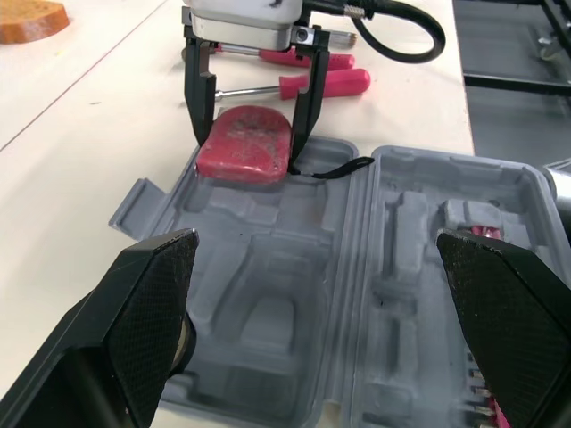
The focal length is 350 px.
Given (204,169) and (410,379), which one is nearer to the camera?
(410,379)

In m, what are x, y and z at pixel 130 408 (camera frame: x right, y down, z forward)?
(-0.028, 0.035, 0.062)

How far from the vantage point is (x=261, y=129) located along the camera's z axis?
0.24 metres

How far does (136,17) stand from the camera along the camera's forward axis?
0.46m

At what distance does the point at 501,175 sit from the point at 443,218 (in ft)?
0.20

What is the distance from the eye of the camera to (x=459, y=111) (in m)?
0.32

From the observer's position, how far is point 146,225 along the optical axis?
218 millimetres

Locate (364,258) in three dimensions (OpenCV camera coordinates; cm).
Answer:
(4.5, 2.6, 20.5)

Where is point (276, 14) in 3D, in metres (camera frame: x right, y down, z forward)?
(-0.004, -0.080, 0.141)

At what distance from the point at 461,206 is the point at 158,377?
0.711 feet

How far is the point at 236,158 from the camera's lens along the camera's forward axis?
22.4cm

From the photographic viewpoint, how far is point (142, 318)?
2.58 inches

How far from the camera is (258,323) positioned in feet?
0.62

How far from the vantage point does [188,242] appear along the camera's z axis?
0.309 feet

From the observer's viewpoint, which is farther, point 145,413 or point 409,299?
point 409,299

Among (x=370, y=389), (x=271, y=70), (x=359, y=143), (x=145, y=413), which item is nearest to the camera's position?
(x=145, y=413)

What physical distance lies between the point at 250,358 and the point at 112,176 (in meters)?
0.18

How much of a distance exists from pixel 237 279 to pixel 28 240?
15.0cm

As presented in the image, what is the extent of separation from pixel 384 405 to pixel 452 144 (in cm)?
21.4

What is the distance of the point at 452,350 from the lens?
0.18m

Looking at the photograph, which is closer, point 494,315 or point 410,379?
point 494,315

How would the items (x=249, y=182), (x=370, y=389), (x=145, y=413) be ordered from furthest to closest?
(x=249, y=182)
(x=370, y=389)
(x=145, y=413)

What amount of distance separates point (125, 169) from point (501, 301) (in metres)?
0.27
